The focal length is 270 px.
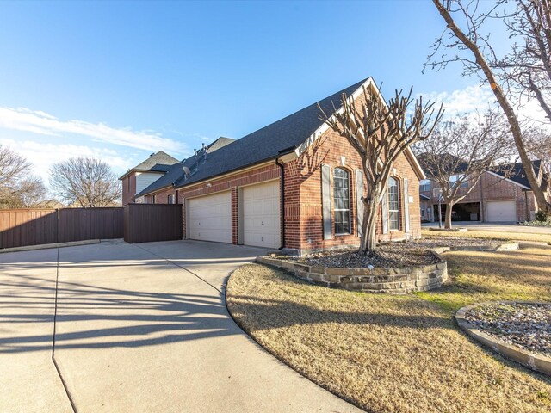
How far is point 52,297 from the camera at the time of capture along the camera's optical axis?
4.82 meters

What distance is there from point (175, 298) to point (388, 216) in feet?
29.0

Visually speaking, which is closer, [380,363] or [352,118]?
[380,363]

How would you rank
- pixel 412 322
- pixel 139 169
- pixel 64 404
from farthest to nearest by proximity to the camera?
pixel 139 169, pixel 412 322, pixel 64 404

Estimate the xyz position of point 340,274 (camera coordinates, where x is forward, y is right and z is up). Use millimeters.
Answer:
(5316, 1259, -1326)

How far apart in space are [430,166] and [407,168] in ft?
34.4

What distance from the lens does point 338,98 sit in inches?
400

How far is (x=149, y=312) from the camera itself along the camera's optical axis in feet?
13.2

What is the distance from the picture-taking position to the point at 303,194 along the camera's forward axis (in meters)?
7.90

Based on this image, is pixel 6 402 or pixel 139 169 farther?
pixel 139 169

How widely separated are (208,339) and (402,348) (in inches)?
85.8

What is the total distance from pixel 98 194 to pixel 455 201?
35.3 metres

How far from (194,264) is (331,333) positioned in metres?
4.85

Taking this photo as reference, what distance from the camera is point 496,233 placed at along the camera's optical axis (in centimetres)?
1445

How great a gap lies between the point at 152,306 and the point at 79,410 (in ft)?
7.14

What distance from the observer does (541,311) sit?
4133mm

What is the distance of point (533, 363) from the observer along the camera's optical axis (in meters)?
2.67

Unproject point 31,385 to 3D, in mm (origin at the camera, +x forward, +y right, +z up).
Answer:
(2404, -2138, -1572)

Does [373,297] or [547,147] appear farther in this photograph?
[547,147]

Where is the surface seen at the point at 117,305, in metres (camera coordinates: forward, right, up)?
(4.30, -2.47, -1.56)

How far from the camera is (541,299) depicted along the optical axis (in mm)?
4828

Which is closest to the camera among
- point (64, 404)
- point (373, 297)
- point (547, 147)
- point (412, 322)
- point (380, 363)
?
point (64, 404)

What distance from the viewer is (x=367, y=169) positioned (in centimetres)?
689
